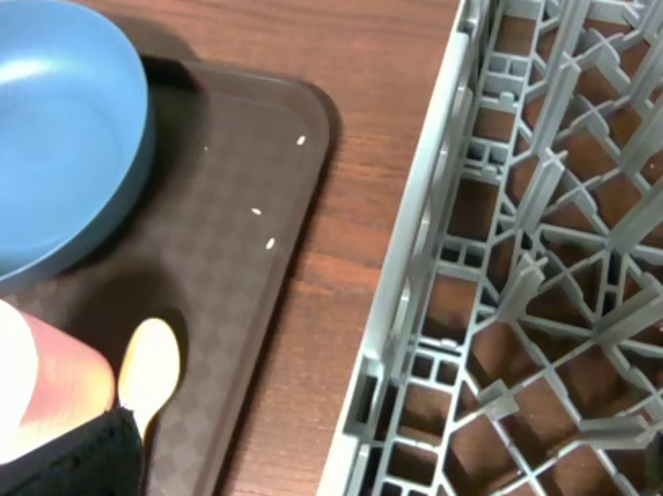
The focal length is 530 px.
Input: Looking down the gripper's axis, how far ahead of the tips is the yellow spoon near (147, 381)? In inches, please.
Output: 6.5 inches.
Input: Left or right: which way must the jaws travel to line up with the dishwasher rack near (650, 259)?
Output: Should be right.
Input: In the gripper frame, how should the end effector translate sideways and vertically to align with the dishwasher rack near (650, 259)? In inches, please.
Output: It's 5.7 inches right and 2.0 inches down in the gripper's frame.
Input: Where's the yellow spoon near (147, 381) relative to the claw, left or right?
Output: Looks like left.
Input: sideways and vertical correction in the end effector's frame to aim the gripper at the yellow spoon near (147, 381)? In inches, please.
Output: Aligning the claw with the yellow spoon near (147, 381) in the gripper's own frame takes 5.4 inches left and 4.4 inches down.
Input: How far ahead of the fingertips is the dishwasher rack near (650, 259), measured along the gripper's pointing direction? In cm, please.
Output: 19.8 centimetres.
